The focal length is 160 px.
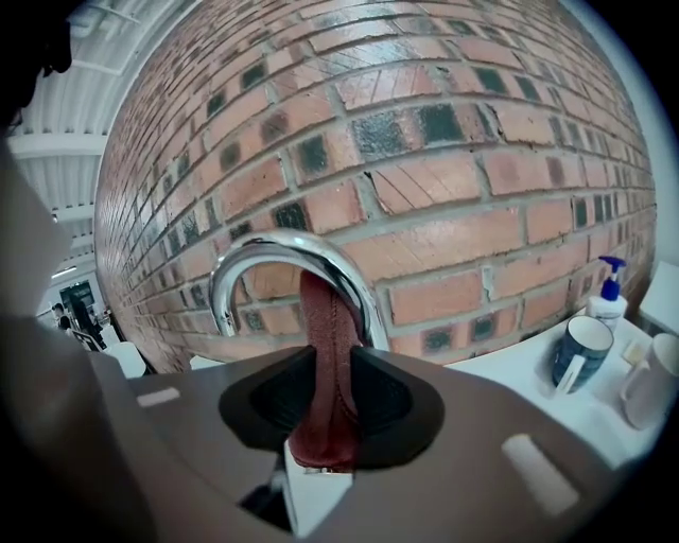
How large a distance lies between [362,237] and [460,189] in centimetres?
11.5

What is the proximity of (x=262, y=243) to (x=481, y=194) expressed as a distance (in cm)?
20.6

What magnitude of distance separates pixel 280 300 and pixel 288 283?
0.030 m

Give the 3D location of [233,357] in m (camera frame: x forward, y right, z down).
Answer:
(0.284, -0.226, 0.193)

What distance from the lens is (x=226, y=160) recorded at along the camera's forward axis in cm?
16.9

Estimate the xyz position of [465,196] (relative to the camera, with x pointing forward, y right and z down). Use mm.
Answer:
(130, 129, -73)

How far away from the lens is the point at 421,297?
0.168 metres

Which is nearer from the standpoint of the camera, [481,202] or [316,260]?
[316,260]

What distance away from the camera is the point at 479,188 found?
0.406 ft

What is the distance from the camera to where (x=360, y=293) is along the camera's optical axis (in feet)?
0.317

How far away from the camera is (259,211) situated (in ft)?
0.591

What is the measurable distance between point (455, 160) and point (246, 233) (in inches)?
10.11

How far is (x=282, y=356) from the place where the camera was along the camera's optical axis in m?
0.083

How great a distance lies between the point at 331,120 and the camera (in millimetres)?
135

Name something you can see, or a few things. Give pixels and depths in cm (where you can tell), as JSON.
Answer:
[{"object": "cloth", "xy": [326, 360]}, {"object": "faucet", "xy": [285, 259], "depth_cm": 9.6}]

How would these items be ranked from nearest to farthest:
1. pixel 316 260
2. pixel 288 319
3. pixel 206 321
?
pixel 316 260 → pixel 288 319 → pixel 206 321

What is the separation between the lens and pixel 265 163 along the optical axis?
0.162m

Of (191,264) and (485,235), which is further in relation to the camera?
(191,264)
